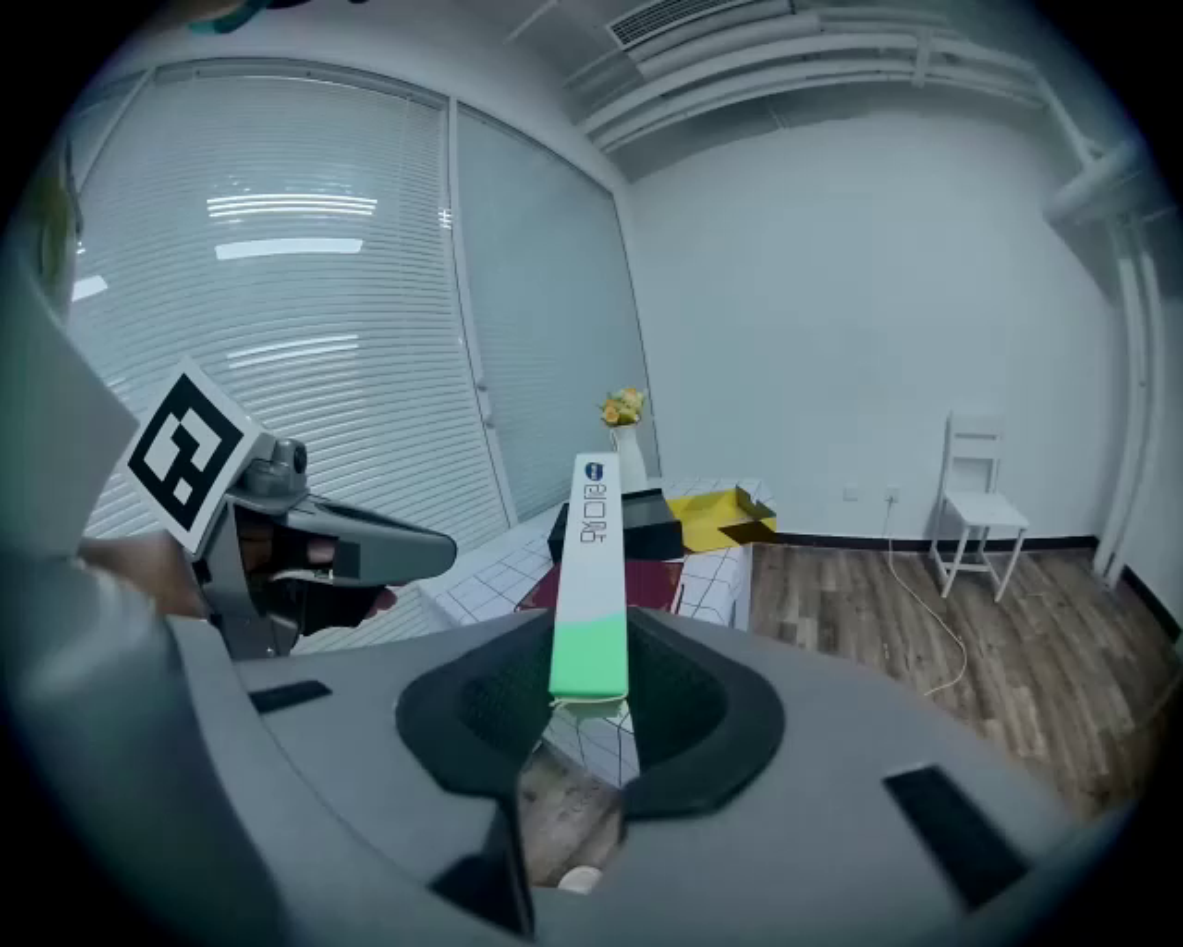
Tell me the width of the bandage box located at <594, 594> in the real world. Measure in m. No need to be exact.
The real width of the bandage box located at <594, 594> is roughly 0.02 metres.
